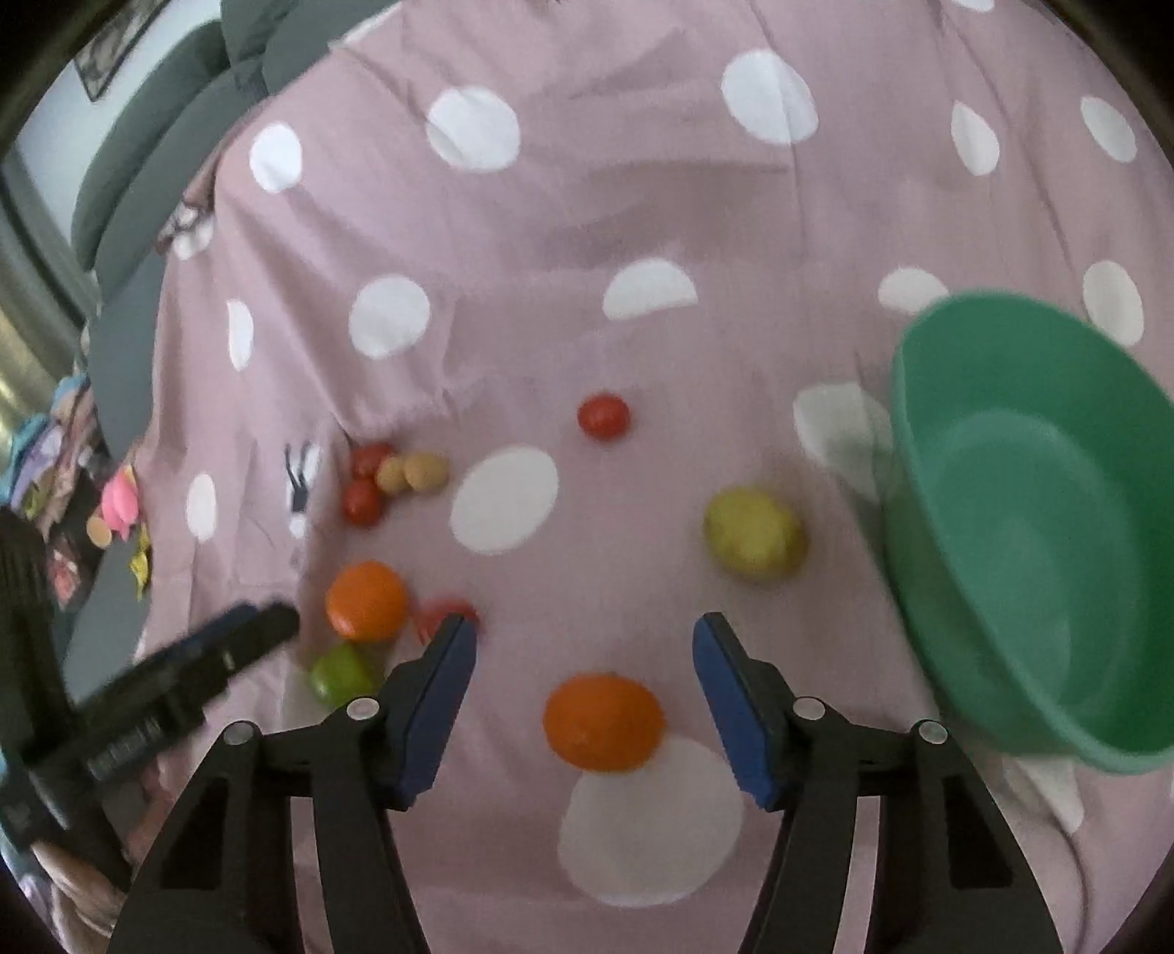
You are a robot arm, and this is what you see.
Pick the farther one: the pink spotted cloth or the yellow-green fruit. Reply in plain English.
From the camera's viewpoint, the farther of the pink spotted cloth and the yellow-green fruit is the pink spotted cloth.
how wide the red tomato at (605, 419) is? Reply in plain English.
A grasp on the red tomato at (605, 419) requires a jaw opening of about 2.7 centimeters.
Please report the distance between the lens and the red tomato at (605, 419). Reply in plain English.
From the lens, the red tomato at (605, 419) is about 24.0 centimeters away.
